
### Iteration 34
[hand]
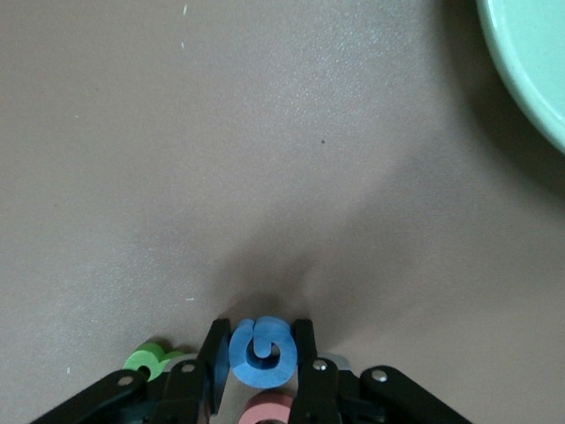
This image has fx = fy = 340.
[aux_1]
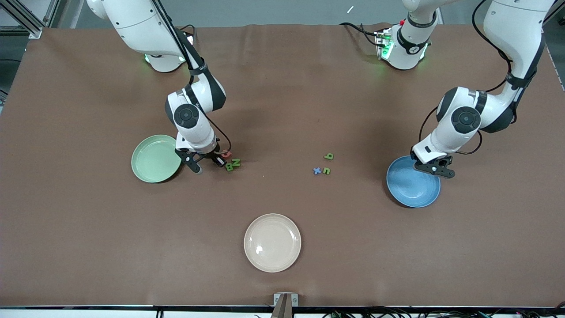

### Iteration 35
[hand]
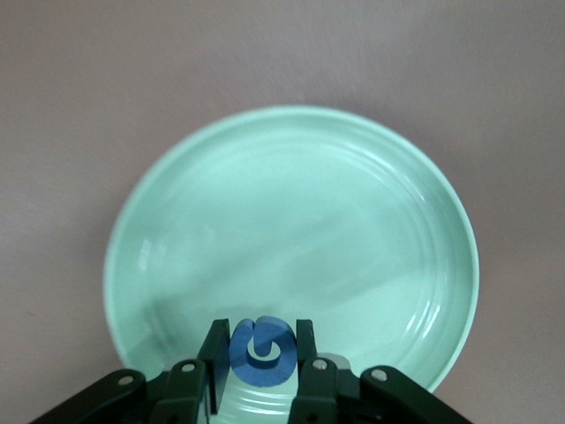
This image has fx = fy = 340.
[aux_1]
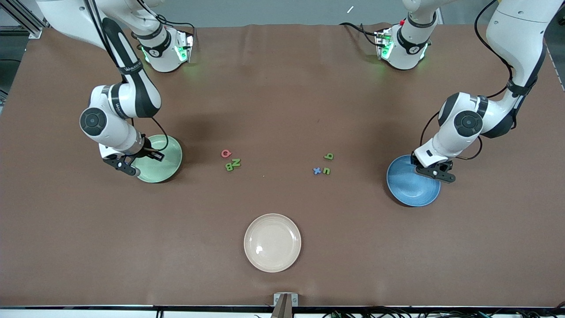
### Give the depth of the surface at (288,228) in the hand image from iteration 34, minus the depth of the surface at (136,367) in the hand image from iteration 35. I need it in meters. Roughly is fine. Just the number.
-0.03

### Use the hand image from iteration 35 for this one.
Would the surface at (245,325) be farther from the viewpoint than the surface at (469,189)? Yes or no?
No.

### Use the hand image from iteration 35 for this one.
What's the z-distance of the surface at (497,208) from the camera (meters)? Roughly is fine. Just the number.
0.20

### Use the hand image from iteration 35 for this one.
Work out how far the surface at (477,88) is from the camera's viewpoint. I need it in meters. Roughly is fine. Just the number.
0.19

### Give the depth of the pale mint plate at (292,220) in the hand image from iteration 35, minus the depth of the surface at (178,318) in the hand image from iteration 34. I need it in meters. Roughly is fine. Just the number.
0.04

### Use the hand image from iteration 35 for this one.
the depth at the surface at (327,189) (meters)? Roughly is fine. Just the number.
0.19

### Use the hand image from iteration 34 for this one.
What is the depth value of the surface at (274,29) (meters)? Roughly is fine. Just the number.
0.14

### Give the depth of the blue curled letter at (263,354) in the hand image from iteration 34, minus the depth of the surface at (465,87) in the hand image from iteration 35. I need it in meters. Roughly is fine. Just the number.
-0.04

